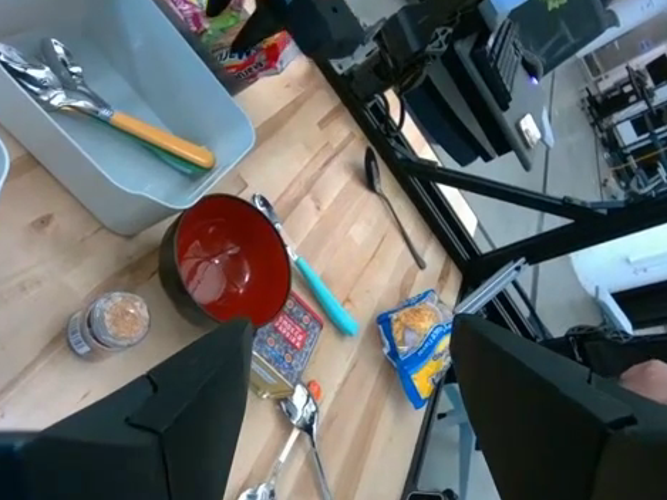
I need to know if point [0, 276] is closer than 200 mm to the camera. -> no
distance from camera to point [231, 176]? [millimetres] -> 482
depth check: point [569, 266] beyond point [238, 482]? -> yes
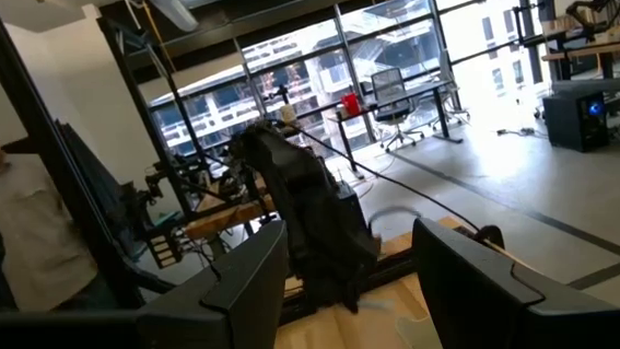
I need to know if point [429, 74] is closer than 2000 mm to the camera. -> no
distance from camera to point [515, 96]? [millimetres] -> 4321
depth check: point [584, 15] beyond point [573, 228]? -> yes
